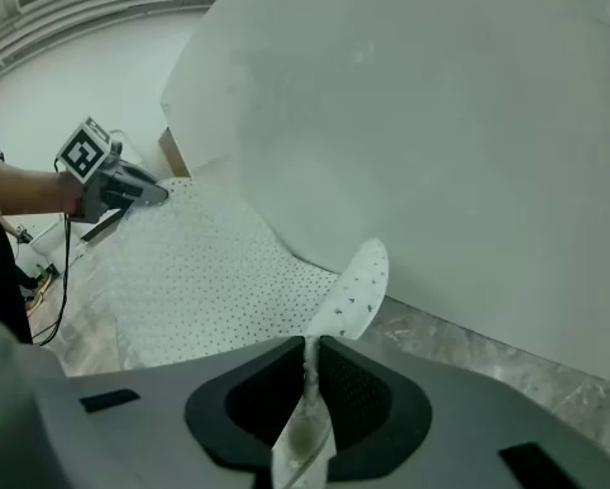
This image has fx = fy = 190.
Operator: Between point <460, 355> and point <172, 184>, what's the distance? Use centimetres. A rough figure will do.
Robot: Close to 60 cm.
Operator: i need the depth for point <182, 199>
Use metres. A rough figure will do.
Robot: Looks like 0.33 m.
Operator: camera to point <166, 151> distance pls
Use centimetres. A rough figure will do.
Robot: Somewhere near 200 cm.
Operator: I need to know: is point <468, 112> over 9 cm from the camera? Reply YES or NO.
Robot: YES
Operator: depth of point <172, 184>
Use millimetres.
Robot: It's 326 mm away.
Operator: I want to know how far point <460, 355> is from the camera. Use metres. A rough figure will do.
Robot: Close to 0.24 m.
